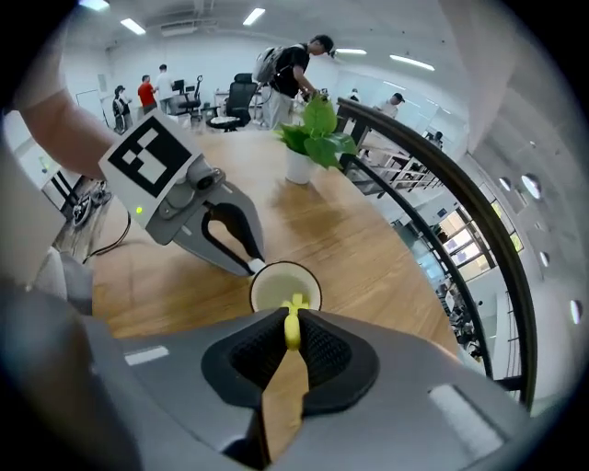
How far from the camera would you say pixel (303, 239) is? Reply in plain English.
29.6 cm.
Is pixel (270, 288) in excess of 31 cm from the lens? Return a boolean.
False
Could you estimate how far pixel (421, 200) is from the camera? Reply in plain English.
About 230.5 cm from the camera.
What's the distance to pixel (321, 269) from the camera position? Reply in plain English.
The depth is 26.6 cm.
distance from camera to pixel (199, 321)? Reply in plain English.
17.6 cm, roughly.
